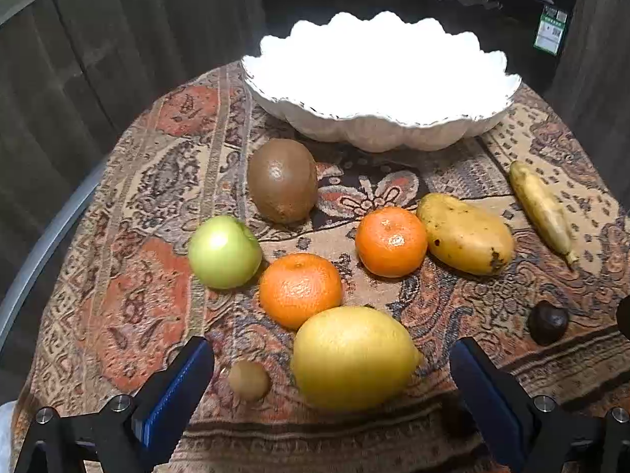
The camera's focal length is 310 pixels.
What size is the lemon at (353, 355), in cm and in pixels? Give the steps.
Physical size ≈ 5.7 cm
Endpoints: (298, 386), (404, 327)
Size in the image = √((404 - 298)² + (386 - 327)²) = 121 px
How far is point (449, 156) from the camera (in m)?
0.27
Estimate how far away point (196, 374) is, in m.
0.09
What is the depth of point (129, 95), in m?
0.39
